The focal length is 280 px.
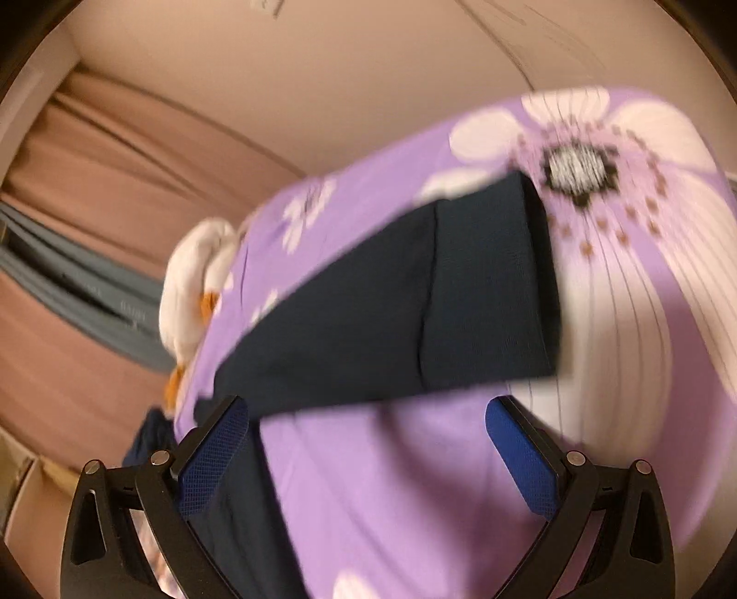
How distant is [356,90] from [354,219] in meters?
0.65

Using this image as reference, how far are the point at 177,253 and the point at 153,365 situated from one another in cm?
86.8

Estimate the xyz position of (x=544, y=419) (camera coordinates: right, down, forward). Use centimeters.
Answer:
(7.2, 4.2, 9.5)

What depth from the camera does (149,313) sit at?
1.15 m

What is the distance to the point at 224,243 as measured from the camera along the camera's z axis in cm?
77.6

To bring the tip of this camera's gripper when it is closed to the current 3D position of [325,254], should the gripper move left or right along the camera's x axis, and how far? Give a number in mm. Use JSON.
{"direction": "left", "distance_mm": 52}

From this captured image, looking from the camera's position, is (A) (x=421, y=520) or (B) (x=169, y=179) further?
(B) (x=169, y=179)

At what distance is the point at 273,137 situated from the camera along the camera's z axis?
1.05m

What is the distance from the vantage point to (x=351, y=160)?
3.442ft

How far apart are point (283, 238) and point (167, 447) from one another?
719 mm

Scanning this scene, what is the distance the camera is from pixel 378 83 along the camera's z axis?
0.59 meters

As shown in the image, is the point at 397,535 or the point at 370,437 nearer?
the point at 397,535

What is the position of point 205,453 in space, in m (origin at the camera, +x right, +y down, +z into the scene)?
(-0.053, 0.044, 0.074)

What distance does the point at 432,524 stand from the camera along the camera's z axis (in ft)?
0.34

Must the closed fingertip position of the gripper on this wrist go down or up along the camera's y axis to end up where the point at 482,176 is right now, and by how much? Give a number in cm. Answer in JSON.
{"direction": "up", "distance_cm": 13.9}

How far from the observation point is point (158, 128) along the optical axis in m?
0.92

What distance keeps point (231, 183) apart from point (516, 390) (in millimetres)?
1525

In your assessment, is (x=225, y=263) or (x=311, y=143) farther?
(x=311, y=143)

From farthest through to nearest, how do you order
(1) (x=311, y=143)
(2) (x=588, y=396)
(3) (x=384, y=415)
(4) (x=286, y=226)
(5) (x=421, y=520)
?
(1) (x=311, y=143), (4) (x=286, y=226), (3) (x=384, y=415), (5) (x=421, y=520), (2) (x=588, y=396)

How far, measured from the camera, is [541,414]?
0.317 ft

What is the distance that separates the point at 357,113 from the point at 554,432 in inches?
38.22

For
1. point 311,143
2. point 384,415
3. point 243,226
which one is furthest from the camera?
point 311,143

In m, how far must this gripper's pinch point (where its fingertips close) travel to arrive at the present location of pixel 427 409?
0.04

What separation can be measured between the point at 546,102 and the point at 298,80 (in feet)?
2.78

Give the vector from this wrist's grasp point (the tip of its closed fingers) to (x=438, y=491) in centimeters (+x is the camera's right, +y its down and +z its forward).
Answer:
(3.2, 4.6, -1.7)

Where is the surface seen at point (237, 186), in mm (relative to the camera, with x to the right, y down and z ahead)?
(-669, -669, 1243)

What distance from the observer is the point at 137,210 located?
3.268 feet
